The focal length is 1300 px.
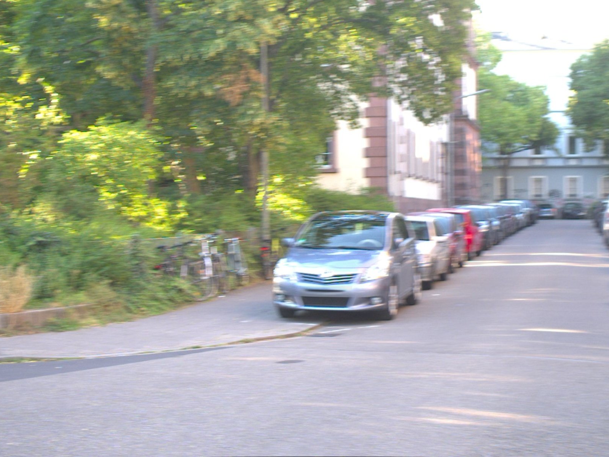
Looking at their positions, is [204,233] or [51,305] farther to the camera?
[204,233]

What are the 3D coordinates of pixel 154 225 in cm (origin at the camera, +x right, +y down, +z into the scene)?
(-284, -5, 2476)

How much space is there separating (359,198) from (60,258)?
27.6m

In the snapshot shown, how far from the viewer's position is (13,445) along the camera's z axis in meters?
9.11

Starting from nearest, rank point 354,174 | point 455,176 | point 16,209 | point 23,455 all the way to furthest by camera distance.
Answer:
1. point 23,455
2. point 16,209
3. point 354,174
4. point 455,176

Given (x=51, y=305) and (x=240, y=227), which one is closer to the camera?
(x=51, y=305)

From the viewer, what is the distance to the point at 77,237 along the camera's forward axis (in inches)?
813

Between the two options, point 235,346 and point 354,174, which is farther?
point 354,174

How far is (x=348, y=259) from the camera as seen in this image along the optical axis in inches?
763

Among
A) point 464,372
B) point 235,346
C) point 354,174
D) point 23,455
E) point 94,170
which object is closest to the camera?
point 23,455

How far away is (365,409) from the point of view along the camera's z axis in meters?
10.6

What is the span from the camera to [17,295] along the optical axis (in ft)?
55.7

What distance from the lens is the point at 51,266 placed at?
18.9 metres

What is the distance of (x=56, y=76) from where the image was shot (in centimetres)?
2568

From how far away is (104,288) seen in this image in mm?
18861

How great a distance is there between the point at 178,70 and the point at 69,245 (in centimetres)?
970

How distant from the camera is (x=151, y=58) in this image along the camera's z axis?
27.9 meters

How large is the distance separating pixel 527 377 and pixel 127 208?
1172 cm

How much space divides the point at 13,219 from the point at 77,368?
8.59m

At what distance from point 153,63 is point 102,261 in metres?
10.4

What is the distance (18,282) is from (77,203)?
475 centimetres

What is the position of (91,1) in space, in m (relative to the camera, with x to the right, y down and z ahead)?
(-4.36, -4.61, 26.69)

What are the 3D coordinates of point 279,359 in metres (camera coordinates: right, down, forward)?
(-0.28, 1.47, 14.73)
